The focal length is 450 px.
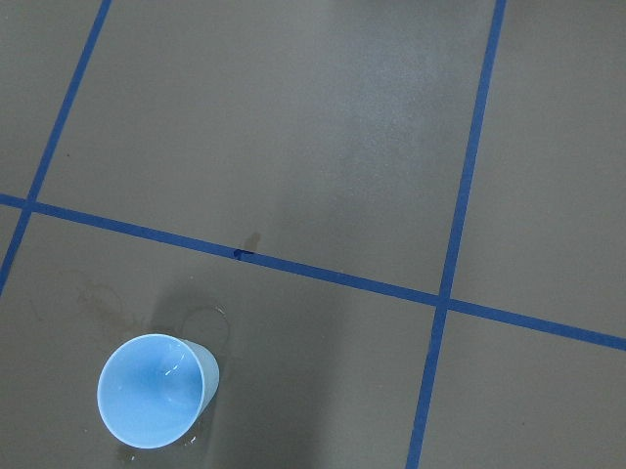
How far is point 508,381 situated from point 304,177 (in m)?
0.25

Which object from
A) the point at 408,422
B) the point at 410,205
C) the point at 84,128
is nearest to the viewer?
the point at 408,422

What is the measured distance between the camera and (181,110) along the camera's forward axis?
0.45 meters

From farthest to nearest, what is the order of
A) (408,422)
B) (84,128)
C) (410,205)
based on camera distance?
(84,128)
(410,205)
(408,422)

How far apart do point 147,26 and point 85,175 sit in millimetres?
167

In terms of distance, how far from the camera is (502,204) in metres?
0.41

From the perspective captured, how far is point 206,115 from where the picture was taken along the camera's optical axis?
444 millimetres

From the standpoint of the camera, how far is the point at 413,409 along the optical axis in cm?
38.3

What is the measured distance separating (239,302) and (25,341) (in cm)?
19.8

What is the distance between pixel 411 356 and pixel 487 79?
0.897 feet

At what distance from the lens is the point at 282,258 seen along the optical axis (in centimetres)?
41.4

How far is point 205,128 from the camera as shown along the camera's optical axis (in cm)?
44.2

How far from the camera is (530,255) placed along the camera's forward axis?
1.324 feet

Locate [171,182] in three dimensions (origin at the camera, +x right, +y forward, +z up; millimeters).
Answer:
(-136, 433, 48)

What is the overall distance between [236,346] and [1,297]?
0.743ft

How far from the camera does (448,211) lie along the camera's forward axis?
1.360 ft

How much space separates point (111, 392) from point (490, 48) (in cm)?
45.4

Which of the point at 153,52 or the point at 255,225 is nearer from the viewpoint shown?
the point at 255,225

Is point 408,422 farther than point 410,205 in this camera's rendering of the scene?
No

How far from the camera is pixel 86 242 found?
42.5cm

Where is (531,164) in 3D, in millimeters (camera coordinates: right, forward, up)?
(203, 419, 63)

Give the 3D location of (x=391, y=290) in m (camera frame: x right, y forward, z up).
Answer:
(0.070, 0.403, -0.052)

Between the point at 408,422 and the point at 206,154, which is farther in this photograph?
the point at 206,154
